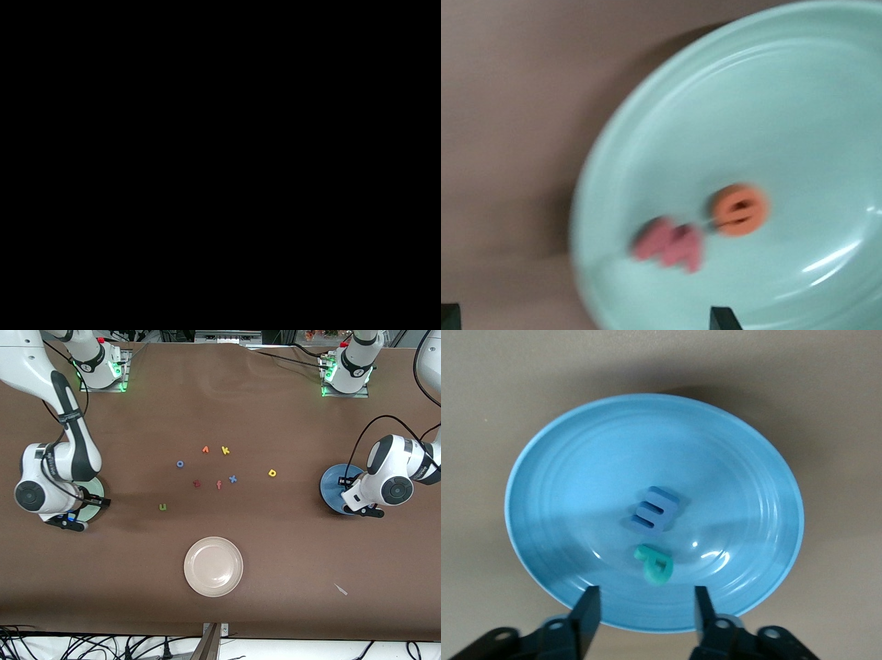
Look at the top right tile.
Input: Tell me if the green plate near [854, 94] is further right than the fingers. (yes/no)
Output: yes
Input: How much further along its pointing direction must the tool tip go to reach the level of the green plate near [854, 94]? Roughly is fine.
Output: 0.04 metres
